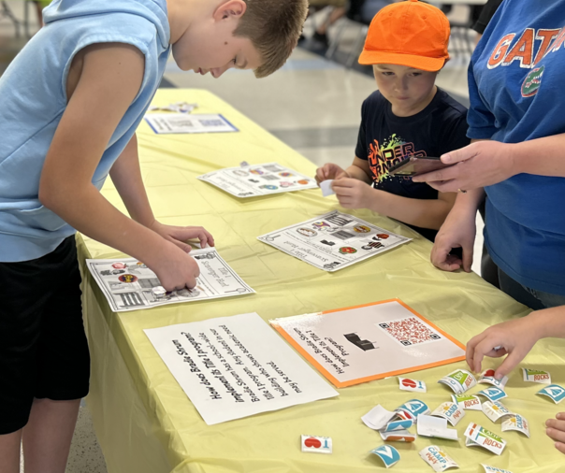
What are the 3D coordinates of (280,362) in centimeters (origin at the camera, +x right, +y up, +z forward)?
(0, -20, 115)

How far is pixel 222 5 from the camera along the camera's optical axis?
1.18 meters

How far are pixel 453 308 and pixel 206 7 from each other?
0.71 m

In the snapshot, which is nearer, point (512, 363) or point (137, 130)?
point (512, 363)

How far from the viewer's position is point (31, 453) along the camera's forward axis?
1.43m

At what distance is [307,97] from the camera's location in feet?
18.2

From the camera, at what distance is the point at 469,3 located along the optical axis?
6.67 m

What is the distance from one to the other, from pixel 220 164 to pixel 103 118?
1003 millimetres

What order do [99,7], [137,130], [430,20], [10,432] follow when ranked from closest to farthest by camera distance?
[99,7] < [10,432] < [430,20] < [137,130]

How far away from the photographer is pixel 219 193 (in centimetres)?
182

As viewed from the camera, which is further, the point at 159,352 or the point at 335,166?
the point at 335,166

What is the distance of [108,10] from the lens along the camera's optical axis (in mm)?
1040

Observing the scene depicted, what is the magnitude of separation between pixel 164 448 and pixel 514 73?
84 cm

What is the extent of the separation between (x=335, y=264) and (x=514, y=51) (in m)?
0.54

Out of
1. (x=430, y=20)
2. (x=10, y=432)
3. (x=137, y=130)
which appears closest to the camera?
(x=10, y=432)

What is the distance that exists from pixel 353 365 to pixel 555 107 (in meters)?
0.52

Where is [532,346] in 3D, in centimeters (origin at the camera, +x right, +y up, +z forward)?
(40, -17, 118)

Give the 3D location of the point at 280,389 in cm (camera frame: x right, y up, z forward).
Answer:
(0, -23, 108)

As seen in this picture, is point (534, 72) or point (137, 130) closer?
point (534, 72)

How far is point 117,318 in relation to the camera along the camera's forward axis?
123cm

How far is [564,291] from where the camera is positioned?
1.30 meters

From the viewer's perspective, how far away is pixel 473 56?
144 centimetres

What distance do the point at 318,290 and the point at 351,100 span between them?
4374 millimetres
